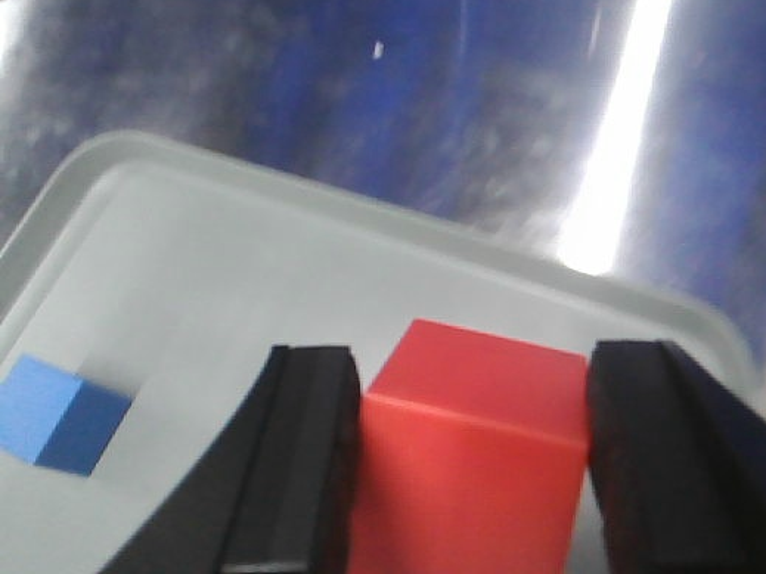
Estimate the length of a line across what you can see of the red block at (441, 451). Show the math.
Physical span ≈ 3.2 cm
Edges: (363, 445), (585, 463)
Span in pixels = √((585 − 363)² + (463 − 445)²) = 223 px
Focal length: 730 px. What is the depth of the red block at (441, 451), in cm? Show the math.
Depth = focal length × physical span ÷ span in pixels = 730 × 3.2 ÷ 223 = 10.5 cm
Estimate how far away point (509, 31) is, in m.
0.423
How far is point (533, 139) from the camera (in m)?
0.384
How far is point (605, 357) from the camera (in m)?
0.108
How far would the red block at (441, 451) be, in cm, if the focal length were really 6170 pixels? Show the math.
Depth = focal length × physical span ÷ span in pixels = 6170 × 3.2 ÷ 223 = 88.5 cm
